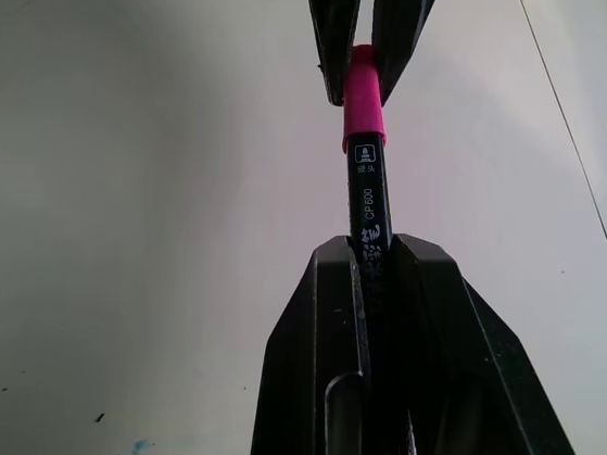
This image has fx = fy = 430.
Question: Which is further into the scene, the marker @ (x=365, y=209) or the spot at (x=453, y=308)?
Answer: marker @ (x=365, y=209)

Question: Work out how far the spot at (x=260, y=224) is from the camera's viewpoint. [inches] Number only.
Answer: 6

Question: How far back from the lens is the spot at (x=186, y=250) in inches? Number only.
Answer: 5

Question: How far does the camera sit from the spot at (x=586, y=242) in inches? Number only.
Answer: 8

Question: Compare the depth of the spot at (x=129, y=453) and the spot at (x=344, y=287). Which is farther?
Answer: spot at (x=129, y=453)

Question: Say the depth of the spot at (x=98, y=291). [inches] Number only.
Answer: 5

